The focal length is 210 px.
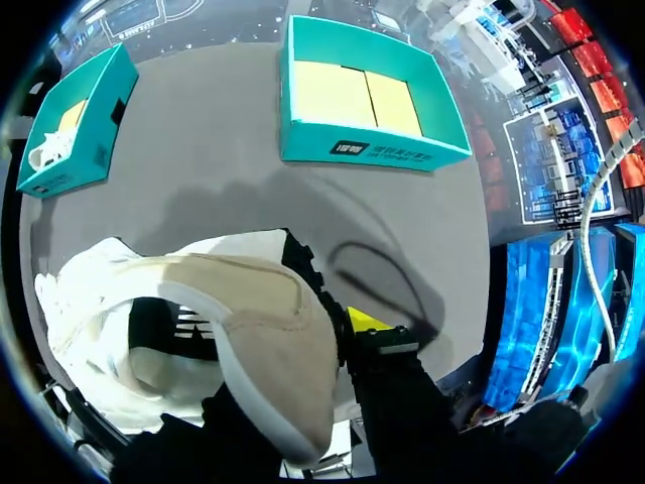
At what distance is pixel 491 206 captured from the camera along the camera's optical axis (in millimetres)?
1521

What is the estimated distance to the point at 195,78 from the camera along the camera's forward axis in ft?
1.060

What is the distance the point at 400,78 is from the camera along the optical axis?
18.40 inches

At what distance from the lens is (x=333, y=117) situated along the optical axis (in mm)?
404

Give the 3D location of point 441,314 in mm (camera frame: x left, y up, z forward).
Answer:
(-299, -213, 469)

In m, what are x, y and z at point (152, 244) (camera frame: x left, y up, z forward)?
(0.315, -0.023, 0.292)

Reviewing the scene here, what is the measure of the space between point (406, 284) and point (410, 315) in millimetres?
76

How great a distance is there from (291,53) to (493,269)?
229.8 centimetres

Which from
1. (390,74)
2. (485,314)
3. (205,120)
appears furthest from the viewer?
(485,314)

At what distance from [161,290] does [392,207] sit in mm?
434

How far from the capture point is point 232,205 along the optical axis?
13.56 inches

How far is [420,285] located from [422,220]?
152 millimetres

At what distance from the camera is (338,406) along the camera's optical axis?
36.9 centimetres

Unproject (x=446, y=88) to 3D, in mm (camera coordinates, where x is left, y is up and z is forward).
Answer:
(-282, 338, 360)

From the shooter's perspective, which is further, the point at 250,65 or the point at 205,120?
the point at 250,65

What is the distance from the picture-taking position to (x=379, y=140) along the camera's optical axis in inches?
12.25

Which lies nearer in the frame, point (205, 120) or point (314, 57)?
point (205, 120)

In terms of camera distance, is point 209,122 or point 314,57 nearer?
point 209,122

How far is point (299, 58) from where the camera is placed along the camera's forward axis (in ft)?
1.266

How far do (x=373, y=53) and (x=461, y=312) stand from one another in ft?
2.386

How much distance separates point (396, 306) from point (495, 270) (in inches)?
75.89

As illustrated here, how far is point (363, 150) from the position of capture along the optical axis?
35.2 centimetres

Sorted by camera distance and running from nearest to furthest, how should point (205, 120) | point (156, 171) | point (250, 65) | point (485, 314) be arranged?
point (156, 171), point (205, 120), point (250, 65), point (485, 314)
